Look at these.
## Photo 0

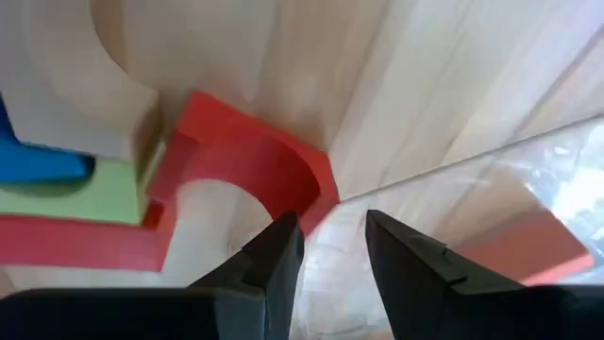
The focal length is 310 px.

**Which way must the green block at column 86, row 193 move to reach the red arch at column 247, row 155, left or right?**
Right.

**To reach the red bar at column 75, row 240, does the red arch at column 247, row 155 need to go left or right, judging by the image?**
Left.

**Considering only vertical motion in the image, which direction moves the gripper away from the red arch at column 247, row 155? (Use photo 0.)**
Down.

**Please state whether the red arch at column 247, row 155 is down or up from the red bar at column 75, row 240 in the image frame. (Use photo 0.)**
Up.

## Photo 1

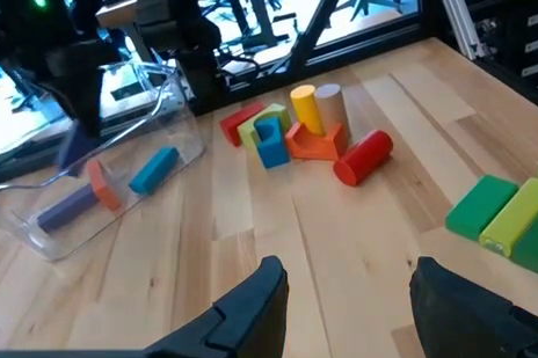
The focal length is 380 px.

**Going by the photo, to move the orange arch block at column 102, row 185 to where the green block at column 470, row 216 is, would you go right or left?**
Right.

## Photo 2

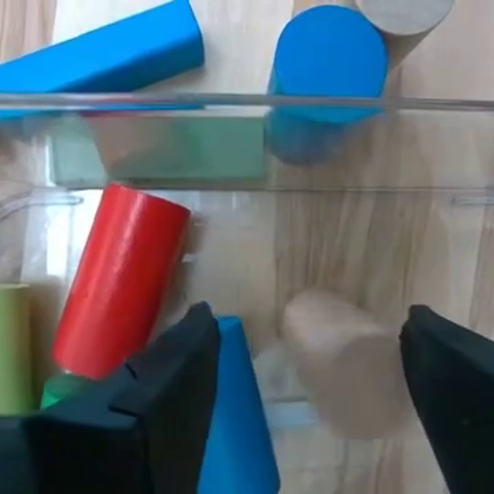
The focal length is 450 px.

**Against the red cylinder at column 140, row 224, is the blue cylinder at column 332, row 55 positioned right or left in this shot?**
Right.

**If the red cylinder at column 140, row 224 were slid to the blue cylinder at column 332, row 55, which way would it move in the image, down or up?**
Up.

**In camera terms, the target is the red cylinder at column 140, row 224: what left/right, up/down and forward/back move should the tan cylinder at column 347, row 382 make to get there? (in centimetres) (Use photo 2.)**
5.9 centimeters left, 4.2 centimeters up and 2.2 centimeters forward.

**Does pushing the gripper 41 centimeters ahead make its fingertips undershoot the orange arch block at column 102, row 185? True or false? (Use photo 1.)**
False.

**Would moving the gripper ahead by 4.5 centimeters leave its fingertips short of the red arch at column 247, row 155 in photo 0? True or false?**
False.

